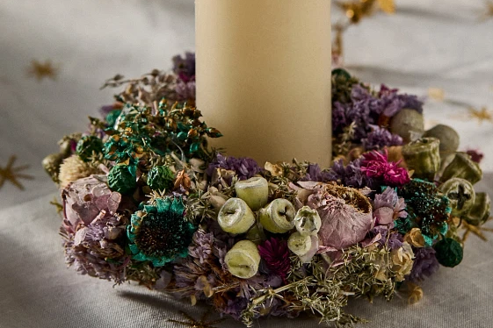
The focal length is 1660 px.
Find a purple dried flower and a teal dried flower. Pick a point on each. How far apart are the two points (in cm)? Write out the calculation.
Purple dried flower: pixel (94, 230), depth ~ 73.0 cm
Teal dried flower: pixel (160, 231), depth ~ 72.3 cm
Offset across the image ~ 3.0 cm
Depth offset = 73.0 - 72.3 = 0.7 cm
Total distance = sqrt(offset across the image**2 + depth offset**2) = sqrt(3.0**2 + 0.7**2) = 3.1 cm
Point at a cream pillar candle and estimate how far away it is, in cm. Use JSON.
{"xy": [265, 11], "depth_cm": 74.1}
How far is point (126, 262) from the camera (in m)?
0.74
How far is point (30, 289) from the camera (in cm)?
78.4
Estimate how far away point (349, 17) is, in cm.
102.9
